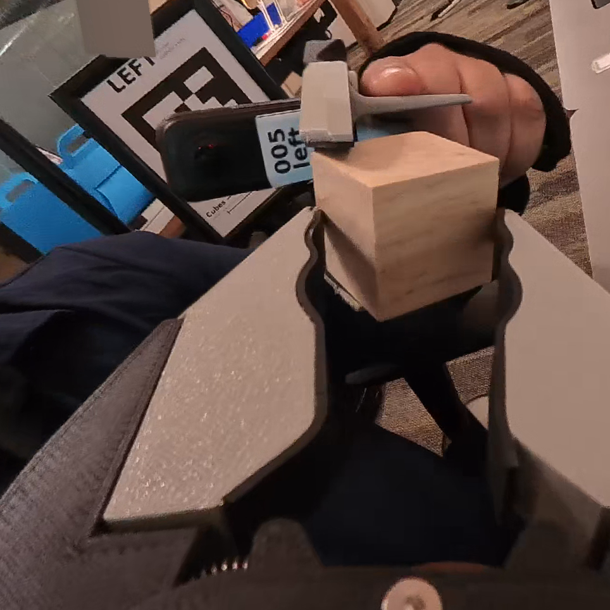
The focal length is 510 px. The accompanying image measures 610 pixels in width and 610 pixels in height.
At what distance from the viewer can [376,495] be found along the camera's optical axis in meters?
0.391

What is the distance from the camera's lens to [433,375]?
1.836 ft

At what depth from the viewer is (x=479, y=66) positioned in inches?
8.20

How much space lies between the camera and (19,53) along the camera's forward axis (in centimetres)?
416.9

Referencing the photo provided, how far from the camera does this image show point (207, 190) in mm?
279

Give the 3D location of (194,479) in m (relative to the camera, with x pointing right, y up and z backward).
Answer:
(-0.013, -0.022, -0.072)

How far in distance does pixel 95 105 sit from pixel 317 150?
69.0 cm

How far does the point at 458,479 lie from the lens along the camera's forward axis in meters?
0.444

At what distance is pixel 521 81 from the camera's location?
207mm

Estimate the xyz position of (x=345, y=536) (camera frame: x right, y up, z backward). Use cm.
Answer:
(3.4, -15.6, -36.5)

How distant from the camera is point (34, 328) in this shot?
38.2cm

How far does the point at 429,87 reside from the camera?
202mm

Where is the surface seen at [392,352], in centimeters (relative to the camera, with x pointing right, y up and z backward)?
(9.4, -4.6, -51.5)
